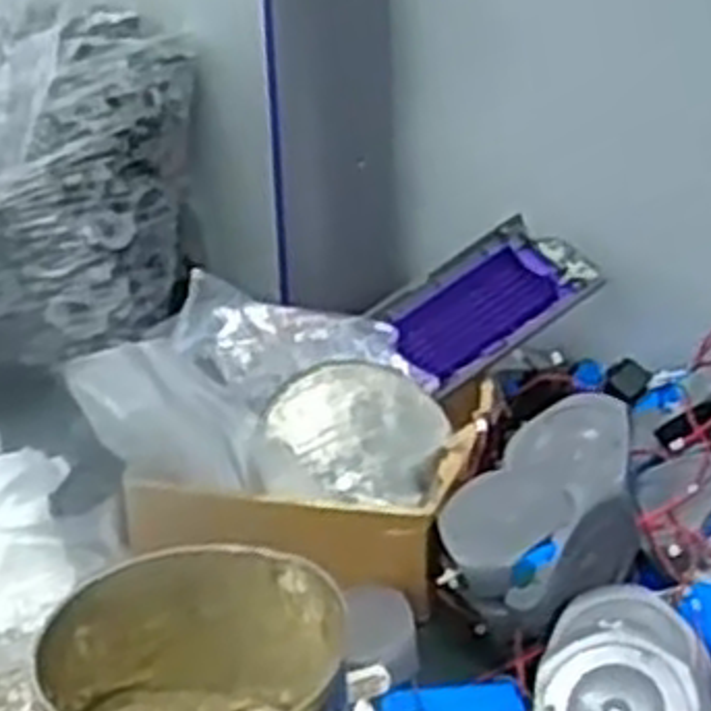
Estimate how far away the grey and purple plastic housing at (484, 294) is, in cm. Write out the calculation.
Endpoints: (402, 357), (571, 245)
True span: about 13.0 cm
Span in pixels = sqrt((571 - 402)^2 + (357 - 245)^2) = 203 px
Focal length: about 1400 px
Distance = focal length * true span / span in pixels = 1400 * 13.0 / 203 = 89.7 cm
